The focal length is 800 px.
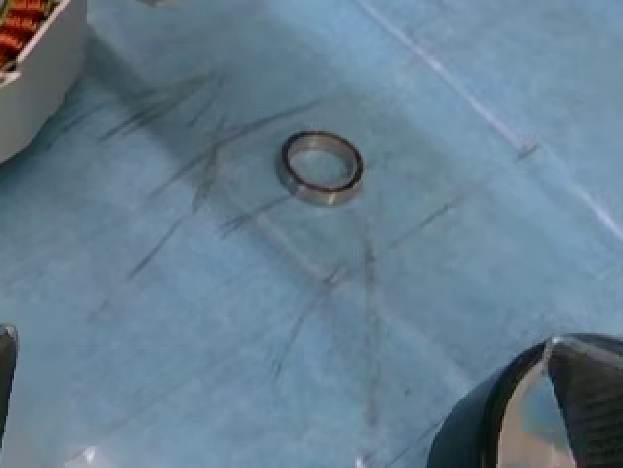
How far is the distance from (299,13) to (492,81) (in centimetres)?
5.4

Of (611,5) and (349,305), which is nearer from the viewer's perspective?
(349,305)

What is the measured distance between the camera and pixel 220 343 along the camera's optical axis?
0.154 metres

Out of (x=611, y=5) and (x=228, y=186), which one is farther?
(x=611, y=5)

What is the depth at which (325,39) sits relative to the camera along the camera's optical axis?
8.38 inches

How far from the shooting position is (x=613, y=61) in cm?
23.3

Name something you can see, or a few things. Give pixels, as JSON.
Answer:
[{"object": "small metal ring", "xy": [321, 166]}]

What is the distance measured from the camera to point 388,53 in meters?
0.214

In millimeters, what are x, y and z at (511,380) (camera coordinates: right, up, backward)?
(31, -23, -129)

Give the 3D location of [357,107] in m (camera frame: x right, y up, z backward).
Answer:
(0.011, 0.031, -0.200)

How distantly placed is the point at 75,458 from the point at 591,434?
8.4 centimetres

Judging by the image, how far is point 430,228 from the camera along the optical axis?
0.182 metres

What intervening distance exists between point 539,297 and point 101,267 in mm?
93

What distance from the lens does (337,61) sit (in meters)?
0.209

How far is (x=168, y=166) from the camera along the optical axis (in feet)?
0.582

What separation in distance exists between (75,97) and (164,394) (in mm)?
78

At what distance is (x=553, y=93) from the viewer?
218mm

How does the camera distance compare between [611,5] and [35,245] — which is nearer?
[35,245]
